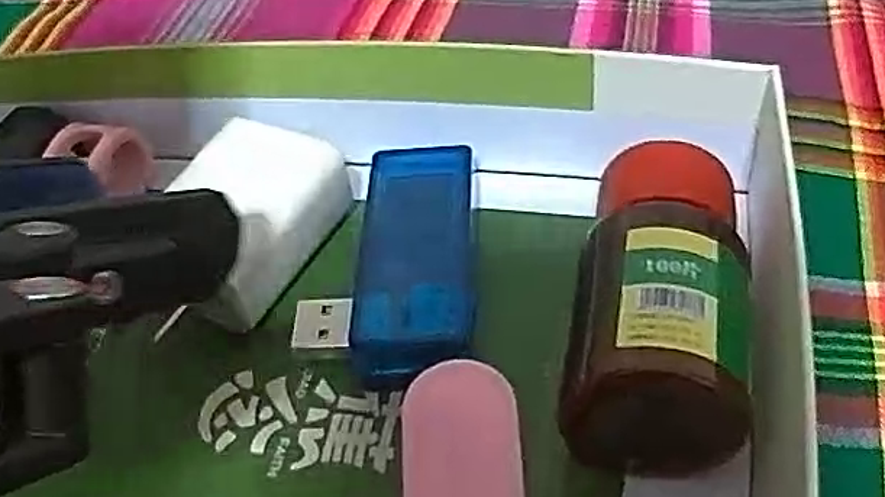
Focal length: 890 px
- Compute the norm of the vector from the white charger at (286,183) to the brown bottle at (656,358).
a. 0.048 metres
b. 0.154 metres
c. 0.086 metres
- c. 0.086 metres
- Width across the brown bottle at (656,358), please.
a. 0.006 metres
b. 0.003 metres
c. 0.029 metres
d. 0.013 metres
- c. 0.029 metres
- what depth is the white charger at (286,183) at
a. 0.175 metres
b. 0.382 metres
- a. 0.175 metres
